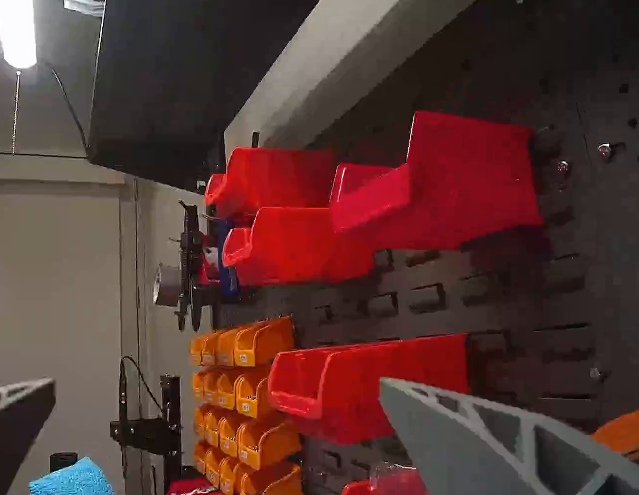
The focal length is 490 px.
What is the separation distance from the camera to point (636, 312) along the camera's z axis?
12.82 inches

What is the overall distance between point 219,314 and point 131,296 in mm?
1621

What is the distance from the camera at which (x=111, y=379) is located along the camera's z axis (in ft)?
7.868

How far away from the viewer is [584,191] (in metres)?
0.363

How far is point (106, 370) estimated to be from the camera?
2.394 metres

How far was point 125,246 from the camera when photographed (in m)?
2.588

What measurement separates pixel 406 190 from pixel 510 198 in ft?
0.315

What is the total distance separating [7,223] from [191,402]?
142.3 cm

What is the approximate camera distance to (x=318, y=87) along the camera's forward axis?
3.123 ft

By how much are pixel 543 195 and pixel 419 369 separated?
0.171 m

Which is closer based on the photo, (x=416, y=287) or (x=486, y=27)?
(x=486, y=27)

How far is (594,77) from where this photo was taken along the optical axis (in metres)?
0.354

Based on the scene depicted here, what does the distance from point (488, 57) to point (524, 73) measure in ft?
0.156

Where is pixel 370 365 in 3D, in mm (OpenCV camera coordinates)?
(43, 94, 393)

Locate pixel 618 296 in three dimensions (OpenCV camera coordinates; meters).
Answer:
(0.205, 0.033, 0.337)

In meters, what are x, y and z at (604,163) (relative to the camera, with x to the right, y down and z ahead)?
(0.202, -0.059, 0.350)

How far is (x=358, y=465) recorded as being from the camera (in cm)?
59.6

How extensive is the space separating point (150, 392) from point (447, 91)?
238.6 cm

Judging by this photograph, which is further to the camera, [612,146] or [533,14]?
[533,14]

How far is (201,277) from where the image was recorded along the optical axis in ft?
2.794

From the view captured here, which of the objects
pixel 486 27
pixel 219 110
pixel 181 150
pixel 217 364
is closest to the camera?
pixel 486 27

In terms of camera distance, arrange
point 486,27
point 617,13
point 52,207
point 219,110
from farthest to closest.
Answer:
point 52,207, point 219,110, point 486,27, point 617,13

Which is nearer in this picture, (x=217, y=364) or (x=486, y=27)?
(x=486, y=27)
